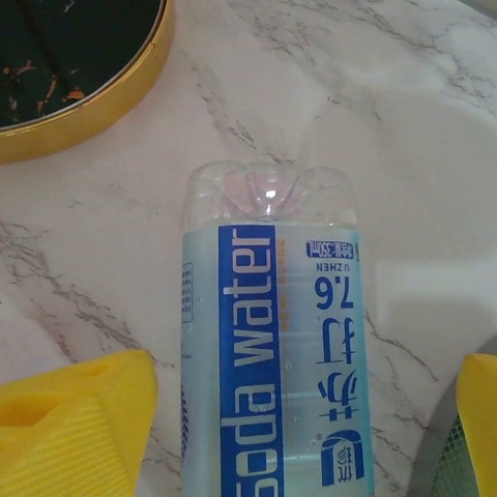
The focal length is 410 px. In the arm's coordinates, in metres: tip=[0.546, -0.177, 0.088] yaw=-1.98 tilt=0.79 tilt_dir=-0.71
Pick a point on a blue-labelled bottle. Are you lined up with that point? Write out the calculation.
Blue-labelled bottle: pixel (275, 399)
Going straight down, the gripper lands at: (290, 368)
Error right in the image ≈ -0.004 m
Error up in the image ≈ -0.007 m
Image right, in the arm's axes = (cos(yaw), sin(yaw)) = (cos(-1.98), sin(-1.98)) = (-0.398, -0.917)
Image up, in the arm's axes = (-sin(yaw), cos(yaw)) = (0.917, -0.398)
Move = error right × image right + error up × image up = -0.004 × (-0.398, -0.917) + (-0.007) × (0.917, -0.398) = (-0.005, 0.006) m
Goal = tip + move = (0.546, -0.177) + (-0.005, 0.006) = (0.541, -0.171) m
Distance to move = √((-0.005)² + 0.006²) = 0.008 m
Lined up (within 0.02 m)? 0.008 < 0.02, so yes
